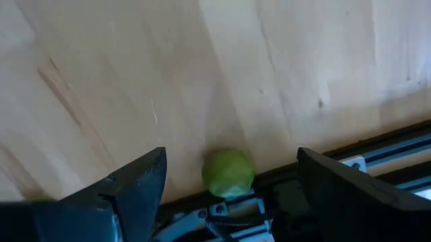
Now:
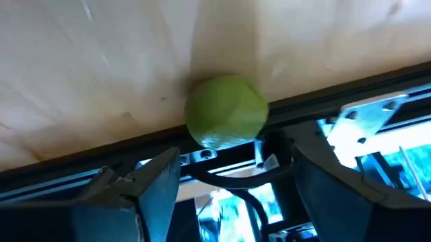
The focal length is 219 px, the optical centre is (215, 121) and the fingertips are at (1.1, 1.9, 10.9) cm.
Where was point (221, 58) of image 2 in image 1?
[223, 140]
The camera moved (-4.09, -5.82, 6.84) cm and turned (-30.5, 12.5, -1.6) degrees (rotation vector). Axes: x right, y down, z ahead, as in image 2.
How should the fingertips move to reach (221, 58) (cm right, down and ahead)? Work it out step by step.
Match in image 1: (223, 140)
Lens distortion: small
Without the rotation = (223, 140) rotated by (30.5, -12.5, 1.6) degrees = (173, 15)
Parallax in x = 173 − 221 = -48 px
Pixels from centre = 173 − 215 = -42 px
Depth = (focal length × move right − pixels from centre × move ahead) ÷ parallax = (219 × (-4.09) − (-42) × 6.84) ÷ (-48) = (-895.71 − (-287.28)) ÷ (-48) = -608.43 ÷ (-48) = 12.7 cm
Right of the camera = (x − centre x) × depth ÷ focal length = (221 − 215) × 12.7 ÷ 219 = 0.3 cm
Down from the camera = (y − centre y) × depth ÷ focal length = (58 − 121) × 12.7 ÷ 219 = -3.7 cm
From the fingertips = (right, down, depth) − fingertips = (0.3, -3.7, 12.7) − (1.1, 1.9, 10.9) = (-0.8, -5.6, 1.8) cm
Between the fingers? no
